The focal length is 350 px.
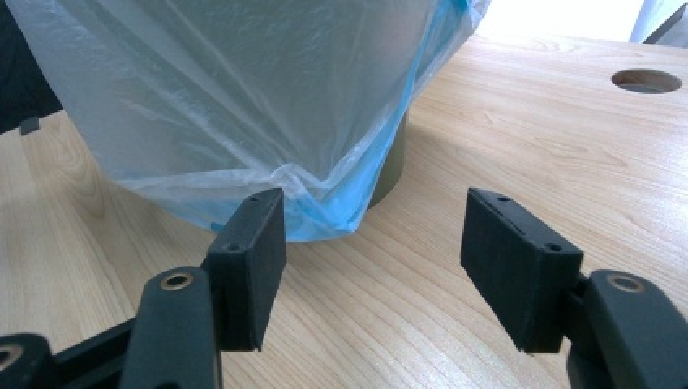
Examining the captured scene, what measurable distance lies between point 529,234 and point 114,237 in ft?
0.940

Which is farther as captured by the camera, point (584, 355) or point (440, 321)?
point (440, 321)

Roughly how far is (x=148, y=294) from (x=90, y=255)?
245 millimetres

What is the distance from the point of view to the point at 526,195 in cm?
23.3

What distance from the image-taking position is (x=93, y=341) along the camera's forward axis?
6.2 centimetres

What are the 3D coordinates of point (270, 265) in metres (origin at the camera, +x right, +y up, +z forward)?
(-0.018, -0.017, 0.086)

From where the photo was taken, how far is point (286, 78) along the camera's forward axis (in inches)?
6.71

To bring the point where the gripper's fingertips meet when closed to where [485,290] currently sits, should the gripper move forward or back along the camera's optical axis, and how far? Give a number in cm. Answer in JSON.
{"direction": "back", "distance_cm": 2.2}

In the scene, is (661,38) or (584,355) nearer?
(584,355)

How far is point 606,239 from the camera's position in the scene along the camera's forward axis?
20.0 centimetres

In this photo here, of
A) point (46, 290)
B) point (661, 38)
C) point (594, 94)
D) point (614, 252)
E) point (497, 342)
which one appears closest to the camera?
point (497, 342)

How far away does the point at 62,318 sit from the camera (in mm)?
217

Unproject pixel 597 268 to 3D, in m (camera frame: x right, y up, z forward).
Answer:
(0.136, -0.040, 0.187)

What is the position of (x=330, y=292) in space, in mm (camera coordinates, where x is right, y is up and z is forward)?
(-7, -56, 202)

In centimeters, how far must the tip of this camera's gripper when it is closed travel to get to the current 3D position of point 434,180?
15.8

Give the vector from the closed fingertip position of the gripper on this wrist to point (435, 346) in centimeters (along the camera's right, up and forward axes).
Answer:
(3.6, -6.7, 5.8)

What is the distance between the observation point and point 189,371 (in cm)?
4.8

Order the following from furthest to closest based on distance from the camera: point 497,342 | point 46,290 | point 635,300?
point 46,290, point 497,342, point 635,300

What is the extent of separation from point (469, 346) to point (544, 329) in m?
0.106

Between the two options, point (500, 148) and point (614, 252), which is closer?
point (614, 252)

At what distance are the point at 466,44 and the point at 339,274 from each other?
1.173ft

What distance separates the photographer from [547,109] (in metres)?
0.305

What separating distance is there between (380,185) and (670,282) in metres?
0.163

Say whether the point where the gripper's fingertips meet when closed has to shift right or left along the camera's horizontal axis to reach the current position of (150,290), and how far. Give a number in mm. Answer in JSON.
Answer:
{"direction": "left", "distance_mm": 44}

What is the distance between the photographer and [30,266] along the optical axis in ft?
0.839

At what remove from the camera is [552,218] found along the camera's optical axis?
0.217 meters

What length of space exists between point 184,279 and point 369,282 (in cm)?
14.7
